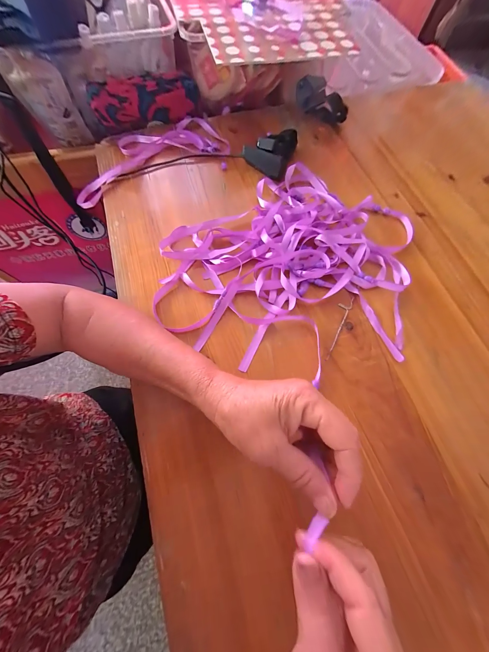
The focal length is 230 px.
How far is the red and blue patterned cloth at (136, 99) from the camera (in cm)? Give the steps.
Opposite edges: (91, 109), (198, 89)
Physical size ≈ 18.5 cm
Size in the image = √((198 − 91)² + (109 − 89)²) = 109 px
Distance from the camera = focal length × physical size ÷ size in the image = 230 × 18.5 ÷ 109 = 39.0 cm
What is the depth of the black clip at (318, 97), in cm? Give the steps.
Opposite edges: (299, 79), (340, 124)
Physical size ≈ 11.0 cm
Size in the image = √((340 − 299)² + (124 − 79)²) = 61 px
Distance from the camera = focal length × physical size ÷ size in the image = 230 × 11.0 ÷ 61 = 41.5 cm
